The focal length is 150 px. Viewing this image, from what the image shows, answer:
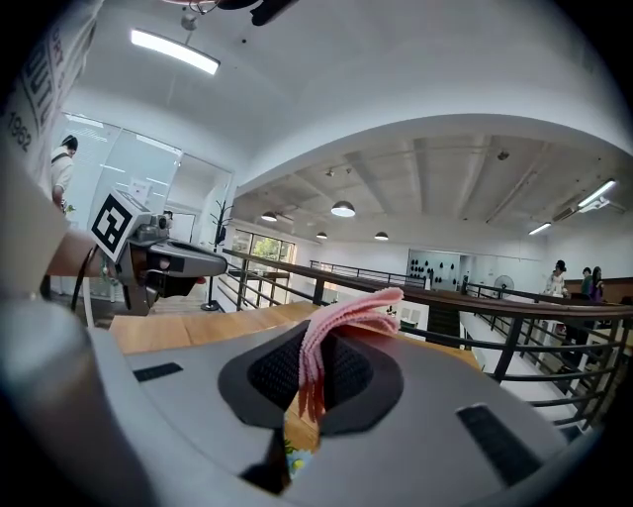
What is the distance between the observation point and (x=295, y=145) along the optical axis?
1.498 metres

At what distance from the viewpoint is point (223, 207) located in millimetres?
2047

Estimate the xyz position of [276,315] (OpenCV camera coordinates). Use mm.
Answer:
(-200, 313, 670)

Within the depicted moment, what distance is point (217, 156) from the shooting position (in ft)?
6.325

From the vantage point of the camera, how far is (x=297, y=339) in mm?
82

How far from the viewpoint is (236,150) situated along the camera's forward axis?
84.83 inches

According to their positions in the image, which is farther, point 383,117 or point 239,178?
point 239,178

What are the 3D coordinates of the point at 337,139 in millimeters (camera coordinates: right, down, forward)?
(164, -933, 1091)

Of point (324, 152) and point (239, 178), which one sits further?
point (239, 178)

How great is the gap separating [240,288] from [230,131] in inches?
104.56

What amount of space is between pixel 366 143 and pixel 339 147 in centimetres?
23.9

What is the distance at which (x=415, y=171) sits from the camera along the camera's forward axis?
2921mm

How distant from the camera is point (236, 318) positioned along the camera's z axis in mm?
550

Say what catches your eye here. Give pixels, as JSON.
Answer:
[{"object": "cloth", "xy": [340, 318]}]

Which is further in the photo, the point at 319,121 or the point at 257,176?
the point at 257,176

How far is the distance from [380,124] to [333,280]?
47.01 inches

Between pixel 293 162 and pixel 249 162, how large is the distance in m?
1.400

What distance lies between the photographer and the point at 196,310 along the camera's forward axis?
5.814 ft
